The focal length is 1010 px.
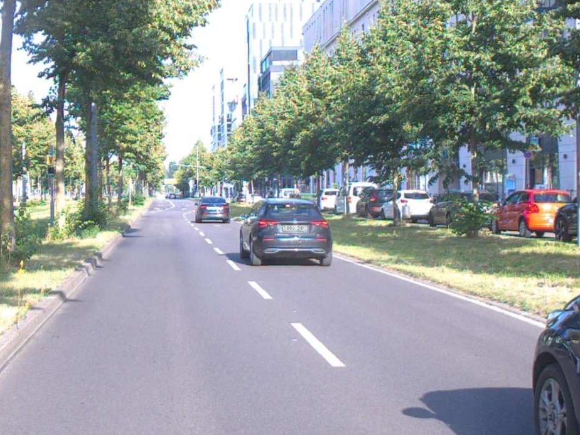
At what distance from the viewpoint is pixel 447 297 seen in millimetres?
15234

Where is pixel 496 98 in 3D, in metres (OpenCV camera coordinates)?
(5.68, -3.15, 28.83)

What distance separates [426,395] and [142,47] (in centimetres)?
1917

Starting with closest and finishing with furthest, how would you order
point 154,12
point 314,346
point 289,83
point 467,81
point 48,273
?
point 314,346, point 48,273, point 154,12, point 467,81, point 289,83

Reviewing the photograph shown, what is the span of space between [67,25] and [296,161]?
33.5 m

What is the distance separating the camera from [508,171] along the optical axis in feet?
217

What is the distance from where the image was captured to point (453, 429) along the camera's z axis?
268 inches

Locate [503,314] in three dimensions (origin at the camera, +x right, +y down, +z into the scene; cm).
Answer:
(267, 116, 1322)

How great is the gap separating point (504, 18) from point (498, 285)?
544 inches

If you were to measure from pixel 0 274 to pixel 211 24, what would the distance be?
1295 centimetres

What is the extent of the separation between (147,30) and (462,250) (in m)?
9.60

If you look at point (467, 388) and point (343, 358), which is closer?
point (467, 388)

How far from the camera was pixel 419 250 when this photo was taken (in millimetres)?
25943

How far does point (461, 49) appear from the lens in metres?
29.2

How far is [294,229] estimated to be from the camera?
2114cm

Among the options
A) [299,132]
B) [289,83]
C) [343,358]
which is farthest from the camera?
[289,83]

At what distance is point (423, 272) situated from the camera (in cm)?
1907

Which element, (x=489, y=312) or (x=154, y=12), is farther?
(x=154, y=12)

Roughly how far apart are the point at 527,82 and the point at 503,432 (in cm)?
2143

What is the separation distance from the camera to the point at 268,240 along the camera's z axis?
21.0m

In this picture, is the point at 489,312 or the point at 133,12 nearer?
the point at 489,312

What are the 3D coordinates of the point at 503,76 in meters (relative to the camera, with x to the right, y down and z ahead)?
(6.23, -3.95, 30.61)

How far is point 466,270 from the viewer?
1921cm
